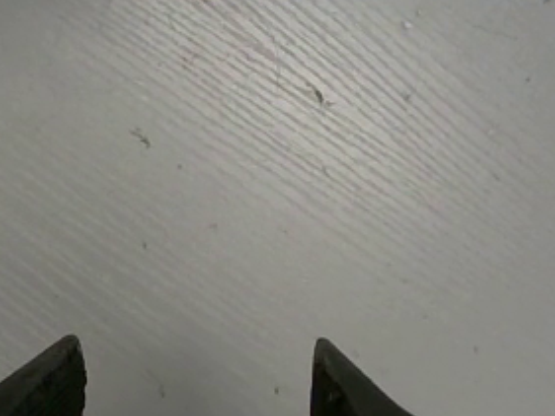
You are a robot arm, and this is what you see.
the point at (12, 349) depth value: 26.2 centimeters.
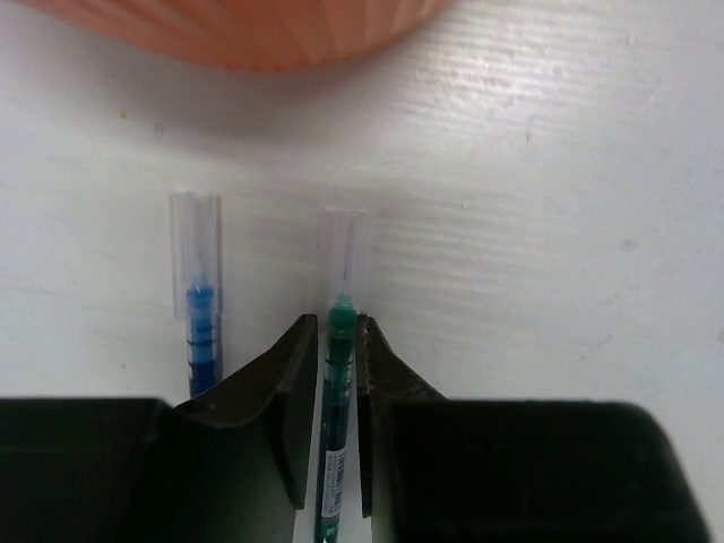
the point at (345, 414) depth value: 15.9 centimeters.
